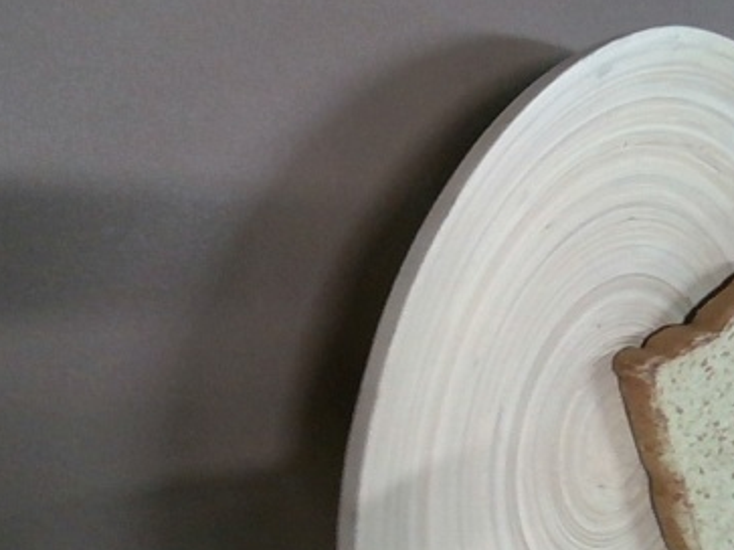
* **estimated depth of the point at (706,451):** 30.3 centimeters
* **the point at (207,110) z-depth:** 21.0 centimeters
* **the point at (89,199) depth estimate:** 19.4 centimeters
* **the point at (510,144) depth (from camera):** 21.9 centimeters
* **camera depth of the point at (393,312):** 20.4 centimeters
